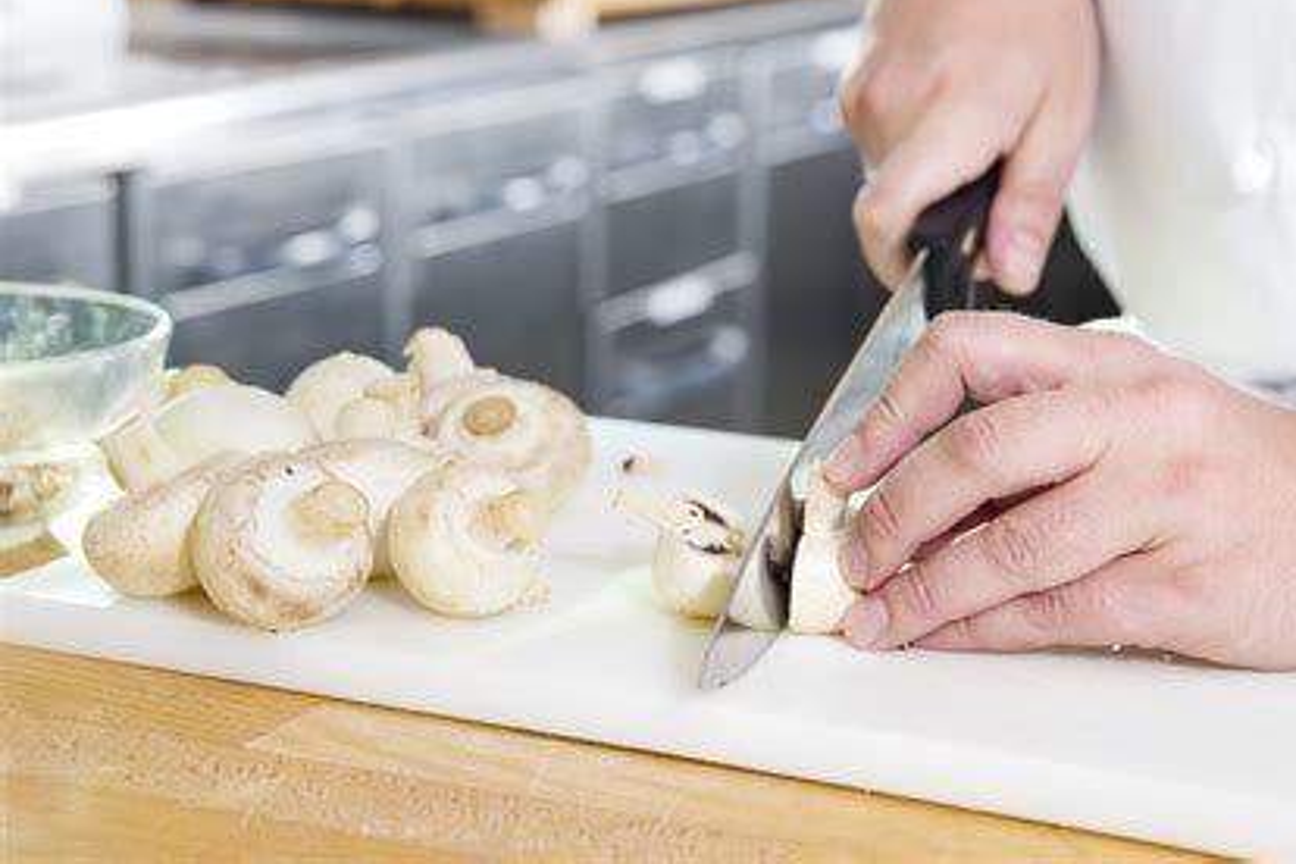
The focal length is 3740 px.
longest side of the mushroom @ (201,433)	6.1 centimeters.
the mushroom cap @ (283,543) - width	5.2 centimeters.
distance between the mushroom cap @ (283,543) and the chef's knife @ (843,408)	19.5 centimeters.
